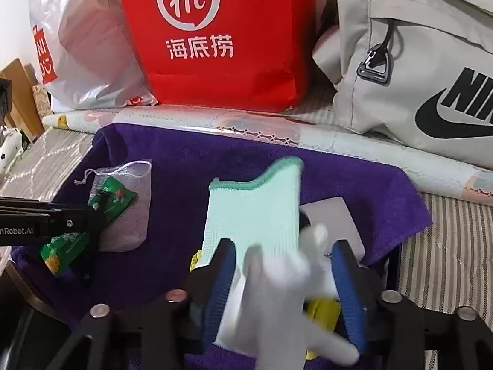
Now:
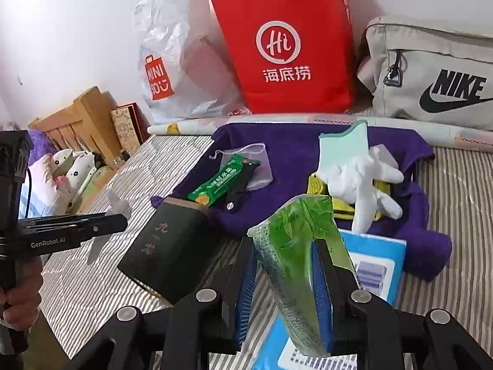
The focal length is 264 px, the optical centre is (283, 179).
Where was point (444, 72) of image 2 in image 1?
[468, 73]
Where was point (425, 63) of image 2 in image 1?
[437, 51]
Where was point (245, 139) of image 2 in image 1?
[129, 152]
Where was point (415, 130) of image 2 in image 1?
[401, 168]
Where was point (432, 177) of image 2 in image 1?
[421, 254]
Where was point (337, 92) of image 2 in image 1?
[276, 80]
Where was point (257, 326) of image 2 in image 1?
out of view
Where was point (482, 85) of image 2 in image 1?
out of view
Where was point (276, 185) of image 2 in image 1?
[151, 250]
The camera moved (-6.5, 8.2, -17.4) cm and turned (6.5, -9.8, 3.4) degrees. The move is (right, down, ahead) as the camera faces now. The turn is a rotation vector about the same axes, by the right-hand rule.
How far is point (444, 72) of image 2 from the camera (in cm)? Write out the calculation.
In image 1: (468, 73)
Lens distortion: too large to triangulate
Estimated depth ≈ 33.3 cm
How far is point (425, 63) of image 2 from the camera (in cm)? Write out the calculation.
In image 1: (437, 51)
Lens distortion: too large to triangulate
Estimated depth ≈ 34.6 cm
